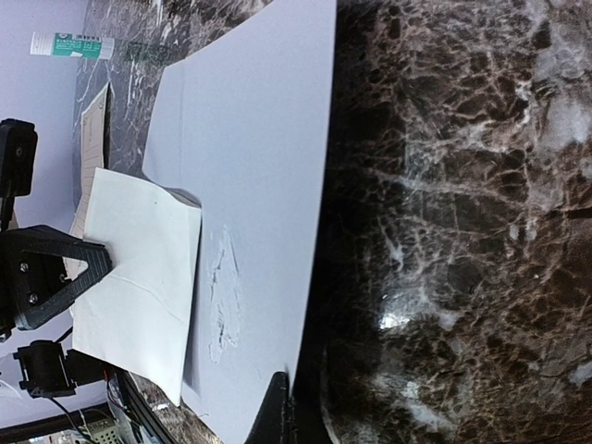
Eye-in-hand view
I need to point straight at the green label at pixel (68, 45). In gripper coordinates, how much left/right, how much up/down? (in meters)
0.214m left / 0.146m up
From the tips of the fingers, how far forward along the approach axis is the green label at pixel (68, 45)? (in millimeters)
approx. 214mm
